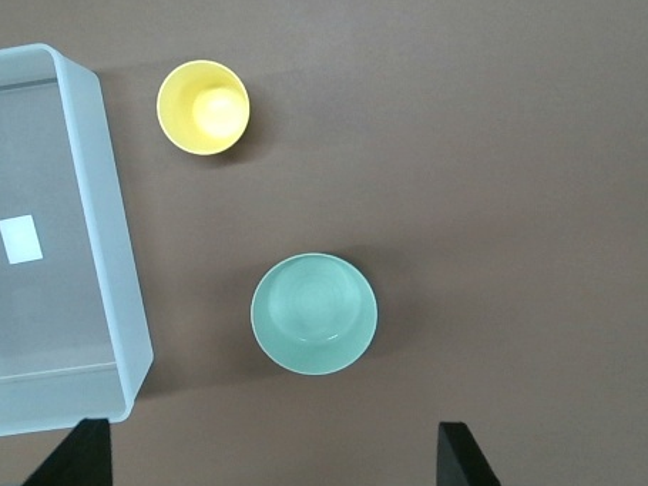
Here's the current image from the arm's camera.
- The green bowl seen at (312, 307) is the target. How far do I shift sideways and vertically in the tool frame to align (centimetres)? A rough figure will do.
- 1 cm right, then 6 cm down
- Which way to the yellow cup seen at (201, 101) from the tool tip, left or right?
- Left
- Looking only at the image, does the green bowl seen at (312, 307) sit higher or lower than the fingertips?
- Higher
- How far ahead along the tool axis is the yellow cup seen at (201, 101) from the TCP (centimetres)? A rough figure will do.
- 38 cm
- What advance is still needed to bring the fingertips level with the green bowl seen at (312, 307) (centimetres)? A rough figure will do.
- 40 cm
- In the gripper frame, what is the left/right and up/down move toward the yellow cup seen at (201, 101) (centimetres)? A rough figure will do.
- 10 cm left, then 14 cm up
